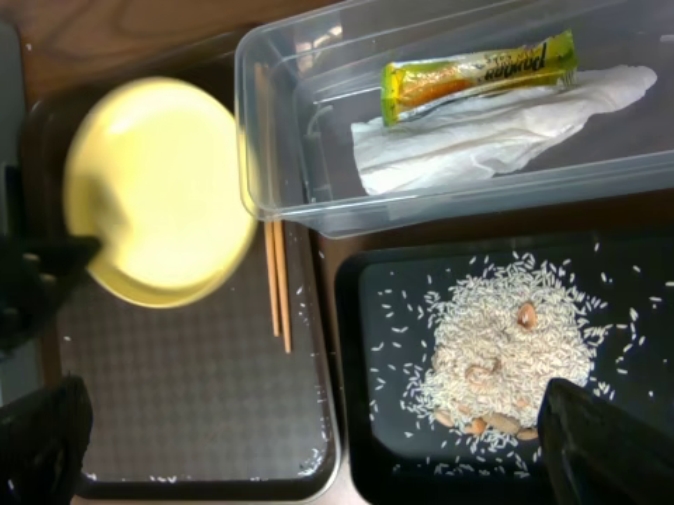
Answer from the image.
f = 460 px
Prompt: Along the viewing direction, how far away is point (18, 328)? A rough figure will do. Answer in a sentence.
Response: The range from the camera to point (18, 328) is 32 cm.

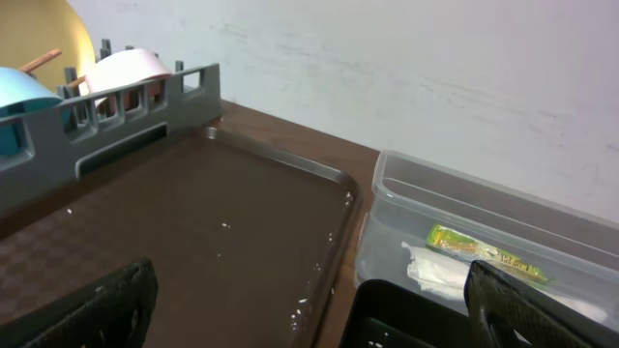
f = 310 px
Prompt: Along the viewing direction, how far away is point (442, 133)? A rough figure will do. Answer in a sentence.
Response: The range from the camera to point (442, 133) is 56 cm.

